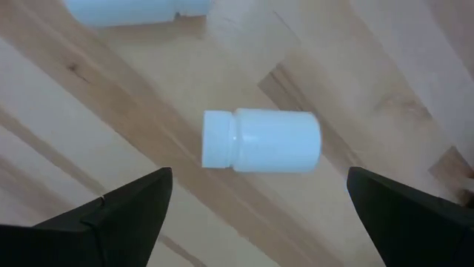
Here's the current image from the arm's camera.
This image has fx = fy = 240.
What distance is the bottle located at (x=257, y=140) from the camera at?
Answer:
Approx. 138 mm
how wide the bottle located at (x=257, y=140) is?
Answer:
Approx. 37 mm
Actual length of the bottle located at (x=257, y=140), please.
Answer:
Approx. 69 mm
